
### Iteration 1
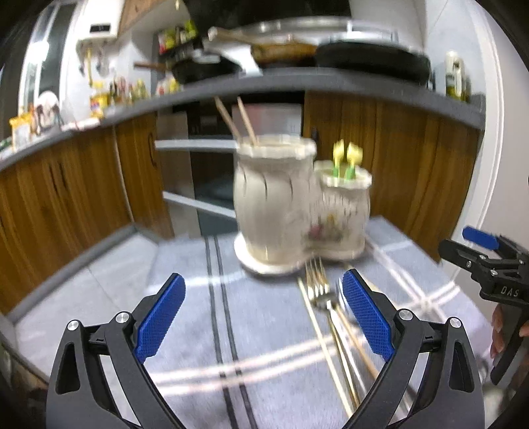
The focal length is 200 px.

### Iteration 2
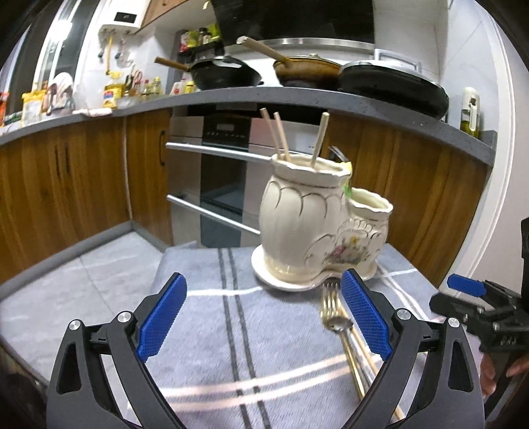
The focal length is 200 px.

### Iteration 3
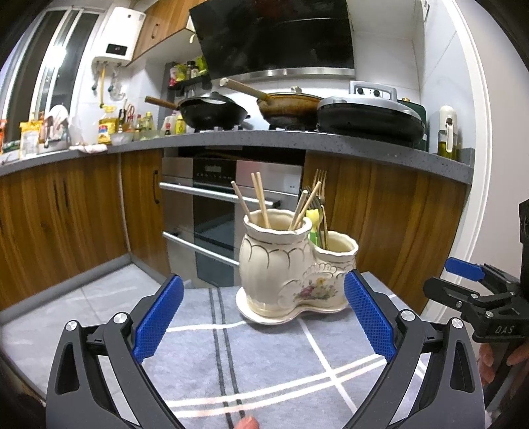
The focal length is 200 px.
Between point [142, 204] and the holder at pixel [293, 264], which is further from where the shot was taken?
Point [142, 204].
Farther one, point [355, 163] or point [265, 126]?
Point [265, 126].
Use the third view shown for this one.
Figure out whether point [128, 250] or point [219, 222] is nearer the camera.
Point [219, 222].
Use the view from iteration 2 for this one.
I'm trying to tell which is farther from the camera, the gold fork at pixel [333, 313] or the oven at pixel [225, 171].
The oven.
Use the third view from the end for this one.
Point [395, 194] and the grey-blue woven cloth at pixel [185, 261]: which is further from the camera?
Point [395, 194].
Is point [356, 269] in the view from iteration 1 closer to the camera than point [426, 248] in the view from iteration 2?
Yep.
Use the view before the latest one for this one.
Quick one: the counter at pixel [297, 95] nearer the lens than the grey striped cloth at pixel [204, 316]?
Nope.
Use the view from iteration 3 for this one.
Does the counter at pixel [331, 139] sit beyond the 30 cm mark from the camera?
Yep.
